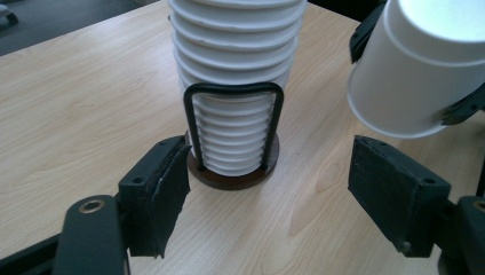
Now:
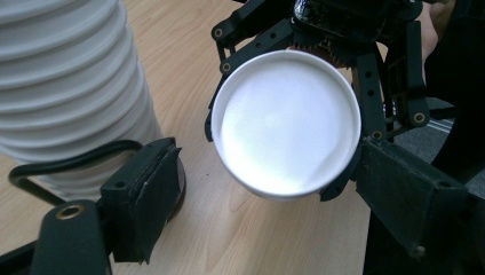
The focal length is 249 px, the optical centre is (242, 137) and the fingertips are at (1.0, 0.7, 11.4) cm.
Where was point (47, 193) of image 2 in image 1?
[193, 120]
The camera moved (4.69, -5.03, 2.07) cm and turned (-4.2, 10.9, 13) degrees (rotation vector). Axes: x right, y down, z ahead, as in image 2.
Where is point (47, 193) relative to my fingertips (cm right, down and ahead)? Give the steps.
Same point in image 1: (193, 120)
Lens distortion: small
Without the rotation = (193, 120) rotated by (4.2, -10.9, -13) degrees = (136, 118)
Disparity in x = 136 - 47 = 89 px
Pixels from centre = 136 - 242 = -106 px
Depth = (focal length * move right - pixels from centre * move ahead) / disparity = (249 * 4.69 - (-106) * 2.07) / 89 = (1167.81 - (-219.42)) / 89 = 1387.23 / 89 = 15.6 cm
Right of the camera ~ -12.4 cm
Down from the camera ~ 3.5 cm
Offset = (right, down, depth) - fingertips = (-12.4, 3.5, 15.6) - (1.0, 0.7, 11.4) = (-13.4, 2.8, 4.2) cm
Between the fingers? no
